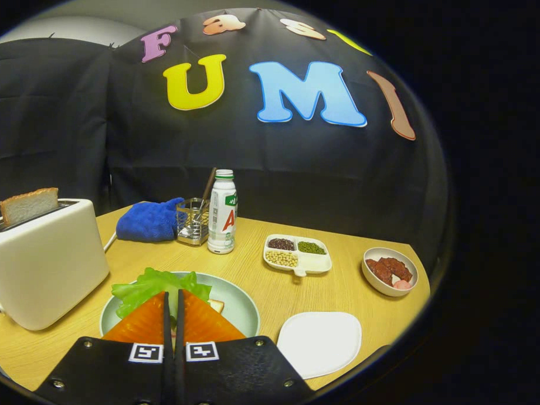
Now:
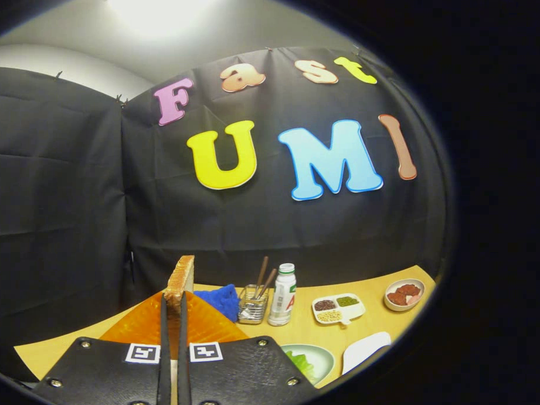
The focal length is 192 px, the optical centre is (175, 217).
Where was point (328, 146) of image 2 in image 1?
[302, 79]
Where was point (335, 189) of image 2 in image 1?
[307, 115]
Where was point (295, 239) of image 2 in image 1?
[259, 161]
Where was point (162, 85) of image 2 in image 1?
[149, 32]
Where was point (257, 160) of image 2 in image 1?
[225, 85]
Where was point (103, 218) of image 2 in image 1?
[82, 143]
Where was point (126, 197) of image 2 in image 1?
[108, 123]
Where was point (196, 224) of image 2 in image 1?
[163, 145]
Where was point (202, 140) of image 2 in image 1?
[176, 71]
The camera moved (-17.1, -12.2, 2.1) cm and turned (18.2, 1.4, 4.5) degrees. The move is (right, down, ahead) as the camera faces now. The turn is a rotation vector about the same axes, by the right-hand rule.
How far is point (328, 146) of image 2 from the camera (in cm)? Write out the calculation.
Same point in image 1: (302, 79)
Lens distortion: too large to triangulate
Estimated depth ≈ 44.9 cm
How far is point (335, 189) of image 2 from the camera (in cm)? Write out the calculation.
Same point in image 1: (307, 115)
Lens distortion: too large to triangulate
Estimated depth ≈ 45.8 cm
